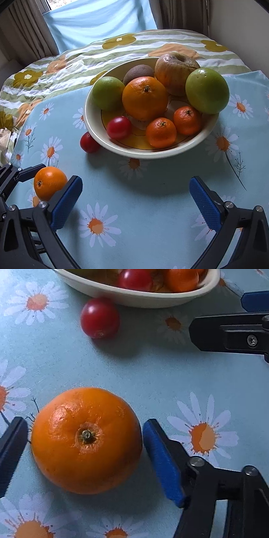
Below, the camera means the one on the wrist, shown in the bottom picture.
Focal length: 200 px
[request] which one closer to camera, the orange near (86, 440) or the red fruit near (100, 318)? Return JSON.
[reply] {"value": "orange"}
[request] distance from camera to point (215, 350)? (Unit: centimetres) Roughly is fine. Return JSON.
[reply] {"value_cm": 10}
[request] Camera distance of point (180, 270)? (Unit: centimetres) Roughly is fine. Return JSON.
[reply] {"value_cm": 15}
